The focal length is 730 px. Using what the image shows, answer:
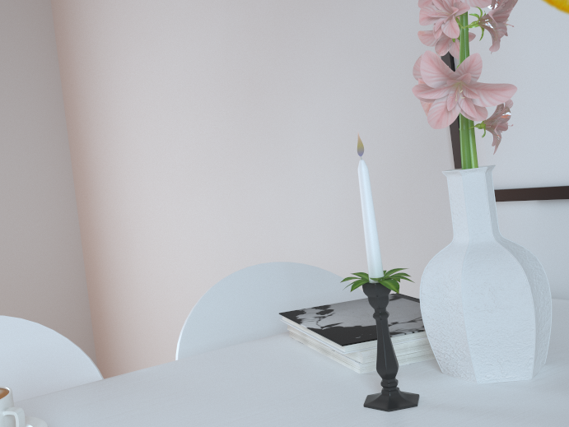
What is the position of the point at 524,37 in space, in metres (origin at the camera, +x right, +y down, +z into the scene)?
(0.39, -0.29, 1.24)

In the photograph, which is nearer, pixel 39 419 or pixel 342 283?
pixel 39 419

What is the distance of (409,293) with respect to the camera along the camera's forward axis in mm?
1569

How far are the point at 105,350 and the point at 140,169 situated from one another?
39.2 inches

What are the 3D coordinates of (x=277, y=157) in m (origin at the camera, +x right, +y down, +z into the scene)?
(-0.02, -0.15, 1.89)

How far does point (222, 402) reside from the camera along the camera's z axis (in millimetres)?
874

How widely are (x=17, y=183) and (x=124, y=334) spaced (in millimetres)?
829

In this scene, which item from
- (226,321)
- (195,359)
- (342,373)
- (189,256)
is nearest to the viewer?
(342,373)

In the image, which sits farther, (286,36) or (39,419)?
(286,36)

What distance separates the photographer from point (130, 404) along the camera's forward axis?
90cm

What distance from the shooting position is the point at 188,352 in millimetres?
1210

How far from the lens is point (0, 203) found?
3.08 metres

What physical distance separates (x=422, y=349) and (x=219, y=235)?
1.30 m

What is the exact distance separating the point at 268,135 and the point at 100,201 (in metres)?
1.32

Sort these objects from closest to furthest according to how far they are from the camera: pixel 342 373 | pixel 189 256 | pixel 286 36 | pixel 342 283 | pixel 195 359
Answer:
pixel 342 373, pixel 195 359, pixel 342 283, pixel 286 36, pixel 189 256

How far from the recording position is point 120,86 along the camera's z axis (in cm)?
268

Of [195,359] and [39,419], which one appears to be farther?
[195,359]

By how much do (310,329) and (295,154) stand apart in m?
0.85

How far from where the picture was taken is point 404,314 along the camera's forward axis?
1.06 m

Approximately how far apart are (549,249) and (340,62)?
625 millimetres

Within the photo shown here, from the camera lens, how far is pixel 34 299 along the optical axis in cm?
316

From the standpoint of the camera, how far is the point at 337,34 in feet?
5.37

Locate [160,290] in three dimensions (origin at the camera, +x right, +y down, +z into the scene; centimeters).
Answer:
(-45, 28, 262)
